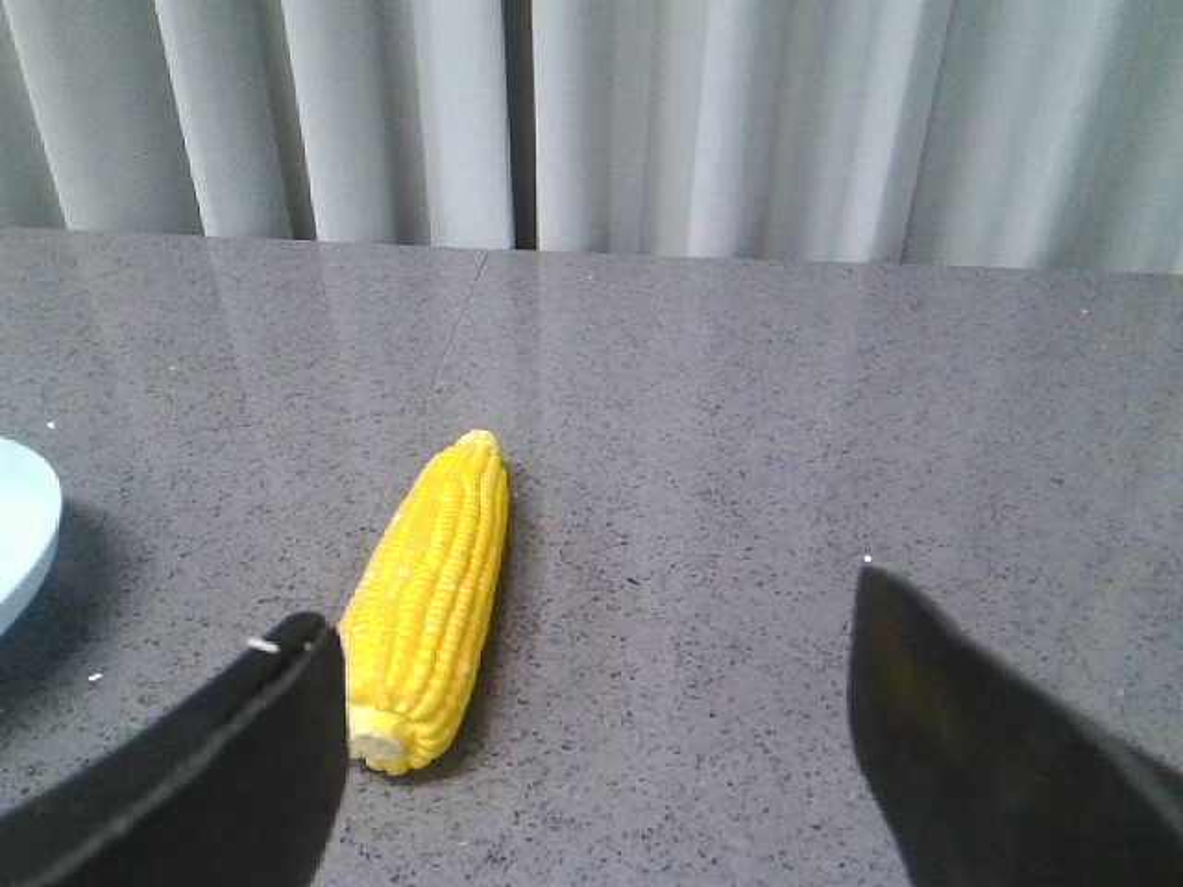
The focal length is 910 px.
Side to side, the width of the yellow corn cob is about 48 mm.
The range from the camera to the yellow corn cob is 309 mm.
